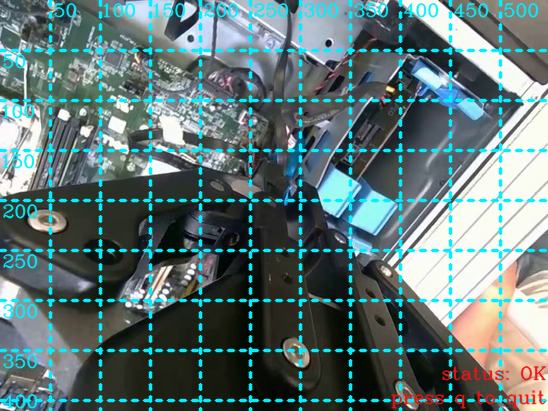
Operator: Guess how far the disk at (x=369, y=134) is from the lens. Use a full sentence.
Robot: The distance from the camera to the disk at (x=369, y=134) is 199 mm.
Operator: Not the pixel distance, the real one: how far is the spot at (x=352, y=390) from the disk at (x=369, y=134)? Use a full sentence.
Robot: distance from the spot at (x=352, y=390) to the disk at (x=369, y=134) is roughly 158 mm
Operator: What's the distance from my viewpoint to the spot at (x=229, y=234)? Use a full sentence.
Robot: From the viewpoint of this photo, the spot at (x=229, y=234) is 110 mm away.
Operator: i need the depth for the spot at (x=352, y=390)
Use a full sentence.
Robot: The spot at (x=352, y=390) lies at roughly 69 mm from the camera.
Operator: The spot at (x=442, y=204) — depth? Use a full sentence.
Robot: The spot at (x=442, y=204) has a depth from the camera of 205 mm.
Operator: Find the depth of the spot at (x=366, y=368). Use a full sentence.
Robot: Judging by eye, the spot at (x=366, y=368) is 70 mm from the camera.
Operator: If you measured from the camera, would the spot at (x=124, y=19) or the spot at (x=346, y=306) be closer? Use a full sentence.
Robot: Of the spot at (x=346, y=306) and the spot at (x=124, y=19), the one nearer the lens is the spot at (x=346, y=306).
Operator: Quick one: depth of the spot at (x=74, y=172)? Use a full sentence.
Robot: From the viewpoint of this photo, the spot at (x=74, y=172) is 313 mm away.
